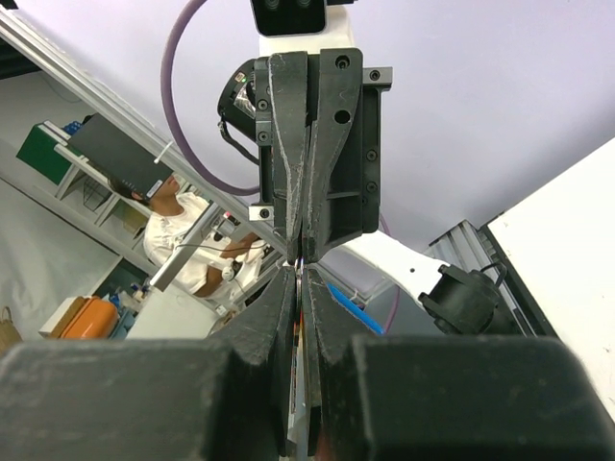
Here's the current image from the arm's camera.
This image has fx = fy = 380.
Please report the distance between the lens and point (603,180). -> Somewhere near 57.6 centimetres.
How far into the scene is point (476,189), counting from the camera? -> About 73.5 centimetres.
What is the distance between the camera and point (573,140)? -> 67.3 centimetres from the camera.
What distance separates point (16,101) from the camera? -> Depth: 271.3 centimetres.
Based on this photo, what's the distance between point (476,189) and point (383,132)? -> My estimate is 22.0 centimetres.
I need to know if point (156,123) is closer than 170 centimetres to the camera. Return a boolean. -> true
